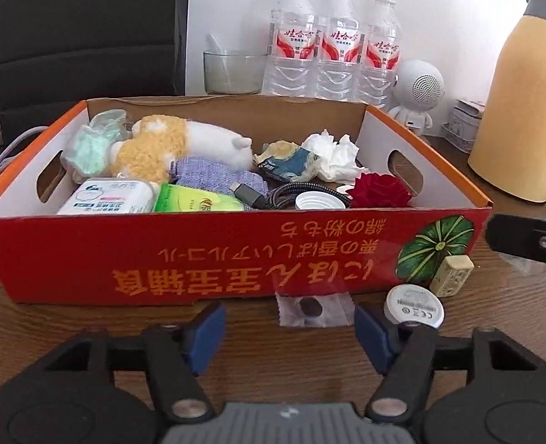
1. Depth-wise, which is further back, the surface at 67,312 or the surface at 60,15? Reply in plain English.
The surface at 60,15, it's more distant.
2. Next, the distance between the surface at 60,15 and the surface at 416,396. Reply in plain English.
The distance is about 0.45 metres.
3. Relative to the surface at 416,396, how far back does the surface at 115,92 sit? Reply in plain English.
0.29 metres.
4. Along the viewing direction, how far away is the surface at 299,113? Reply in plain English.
0.37 metres, roughly.
